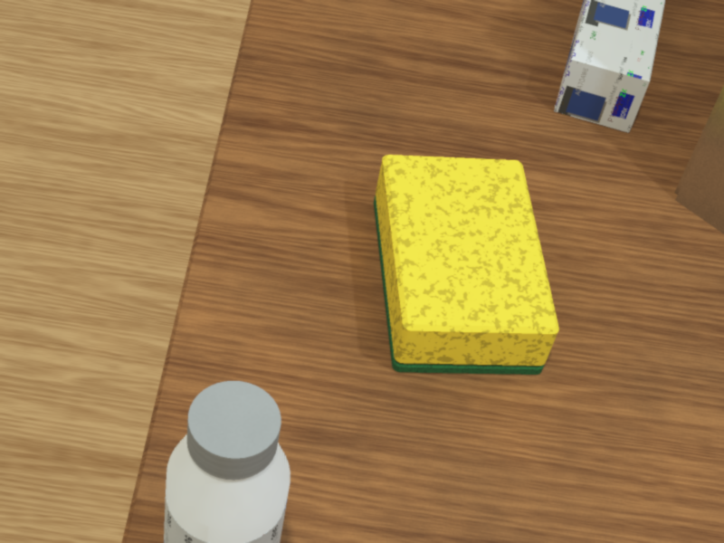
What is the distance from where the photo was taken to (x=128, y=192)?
153.4 centimetres

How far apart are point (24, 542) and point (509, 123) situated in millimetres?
748

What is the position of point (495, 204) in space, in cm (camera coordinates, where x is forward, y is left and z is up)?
(60.0, -6.3, 3.1)

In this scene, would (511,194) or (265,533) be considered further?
(511,194)

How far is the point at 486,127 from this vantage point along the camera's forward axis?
0.686 m

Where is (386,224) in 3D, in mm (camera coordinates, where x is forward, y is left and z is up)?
(595, -12, 22)

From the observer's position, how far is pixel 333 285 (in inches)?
23.56

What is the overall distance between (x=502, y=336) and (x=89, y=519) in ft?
2.608

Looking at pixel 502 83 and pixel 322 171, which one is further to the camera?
pixel 502 83

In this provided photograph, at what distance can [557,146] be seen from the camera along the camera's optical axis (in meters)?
0.683

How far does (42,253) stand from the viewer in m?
1.454

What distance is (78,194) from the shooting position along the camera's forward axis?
4.991 feet

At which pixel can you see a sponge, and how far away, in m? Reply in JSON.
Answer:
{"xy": [462, 267], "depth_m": 0.572}

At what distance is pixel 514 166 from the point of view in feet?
2.031

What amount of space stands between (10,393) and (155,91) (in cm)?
49.8

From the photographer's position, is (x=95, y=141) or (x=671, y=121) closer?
(x=671, y=121)

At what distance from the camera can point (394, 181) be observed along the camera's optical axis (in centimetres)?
60.1

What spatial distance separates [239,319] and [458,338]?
10.1cm
